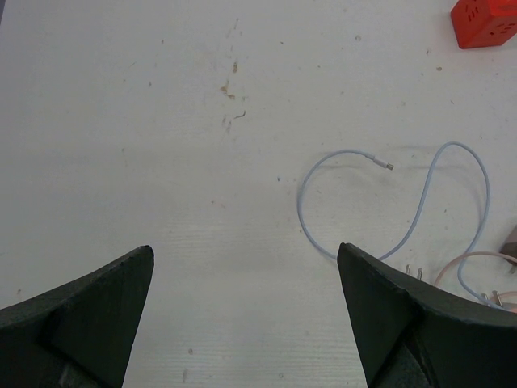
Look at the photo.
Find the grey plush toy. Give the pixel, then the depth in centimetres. Not in this picture
